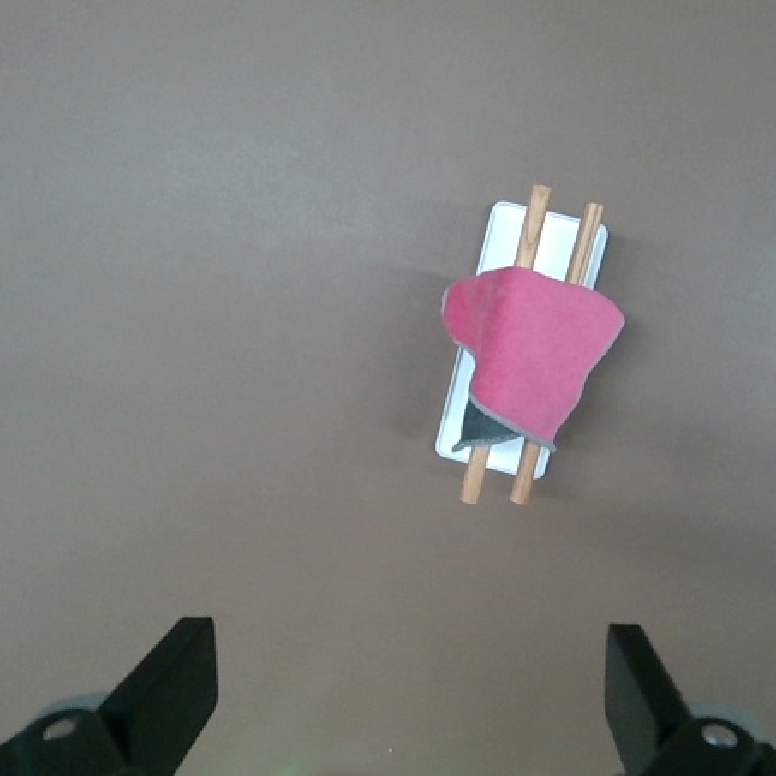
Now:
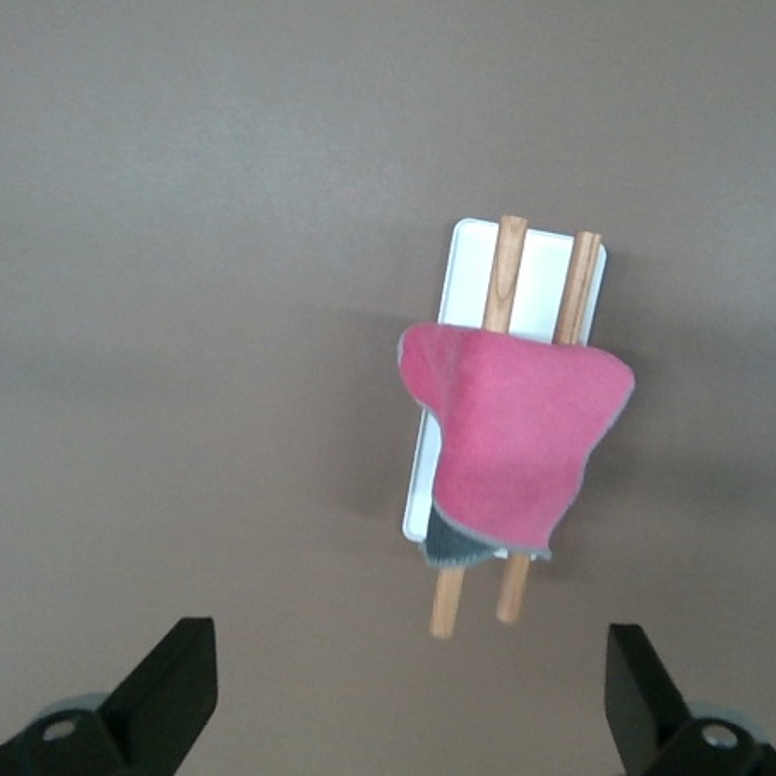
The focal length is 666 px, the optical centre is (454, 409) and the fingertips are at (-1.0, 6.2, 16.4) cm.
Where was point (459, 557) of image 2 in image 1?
[487, 438]
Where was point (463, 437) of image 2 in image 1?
[496, 343]
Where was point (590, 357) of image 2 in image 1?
[592, 296]
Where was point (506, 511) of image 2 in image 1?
[524, 403]
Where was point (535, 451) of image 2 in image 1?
[548, 361]
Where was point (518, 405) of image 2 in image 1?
[537, 323]
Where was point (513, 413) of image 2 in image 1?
[533, 329]
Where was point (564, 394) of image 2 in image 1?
[571, 321]
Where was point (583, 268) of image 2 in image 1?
[589, 229]
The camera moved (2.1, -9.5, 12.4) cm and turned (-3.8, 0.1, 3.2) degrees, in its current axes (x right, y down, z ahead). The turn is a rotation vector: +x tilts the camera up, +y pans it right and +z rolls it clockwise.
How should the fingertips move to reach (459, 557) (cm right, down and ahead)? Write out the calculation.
In image 1: (487, 438)
Lens distortion: small
Without the rotation = (487, 438) rotated by (3.8, -0.1, -3.2) degrees = (486, 392)
Parallax in y = 392 - 557 = -165 px
Pixels from centre = 392 - 409 = -17 px
Depth = (focal length · move down - pixels from centre · move ahead) / parallax = (666 · (-9.5) - (-17) · 12.4) / (-165) = (-6327 - (-210.8)) / (-165) = -6116.2 / (-165) = 37.1 cm
Right of the camera = (x - centre x) · depth / focal length = (459 - 454) · 37.1 / 666 = 0.3 cm
Down from the camera = (y - centre y) · depth / focal length = (557 - 409) · 37.1 / 666 = 8.2 cm
Offset = (right, down, depth) - fingertips = (0.3, 8.2, 37.1) - (-1.0, 6.2, 16.4) = (1.3, 2.0, 20.7) cm
If I closed now, would that point be between the fingertips? no
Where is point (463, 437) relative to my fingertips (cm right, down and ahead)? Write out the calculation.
In image 1: (496, 343)
Lens distortion: small
Without the rotation = (496, 343) rotated by (3.8, -0.1, -3.2) degrees = (490, 296)
Parallax in y = 296 - 437 = -141 px
Pixels from centre = 296 - 409 = -113 px
Depth = (focal length · move down - pixels from centre · move ahead) / parallax = (666 · (-9.5) - (-113) · 12.4) / (-141) = (-6327 - (-1401.2)) / (-141) = -4925.8 / (-141) = 34.9 cm
Right of the camera = (x - centre x) · depth / focal length = (463 - 454) · 34.9 / 666 = 0.5 cm
Down from the camera = (y - centre y) · depth / focal length = (437 - 409) · 34.9 / 666 = 1.5 cm
Offset = (right, down, depth) - fingertips = (0.5, 1.5, 34.9) - (-1.0, 6.2, 16.4) = (1.5, -4.7, 18.5) cm
If I closed now, would that point be between the fingertips? no
